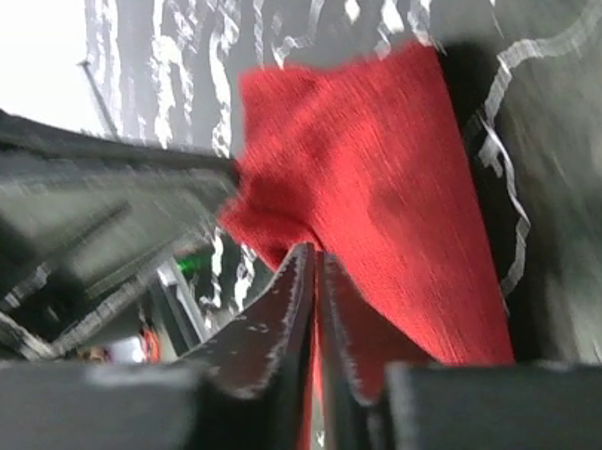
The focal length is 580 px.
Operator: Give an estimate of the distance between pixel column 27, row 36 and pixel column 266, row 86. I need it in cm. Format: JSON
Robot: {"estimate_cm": 53.2}
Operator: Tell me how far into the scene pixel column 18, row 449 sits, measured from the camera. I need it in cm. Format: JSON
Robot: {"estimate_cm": 3.2}
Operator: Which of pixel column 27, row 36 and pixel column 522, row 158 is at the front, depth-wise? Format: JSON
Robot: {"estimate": "pixel column 522, row 158"}
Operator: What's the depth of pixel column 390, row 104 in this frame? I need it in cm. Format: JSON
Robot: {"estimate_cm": 14.8}
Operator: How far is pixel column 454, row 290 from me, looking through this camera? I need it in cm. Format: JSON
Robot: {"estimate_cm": 14.6}
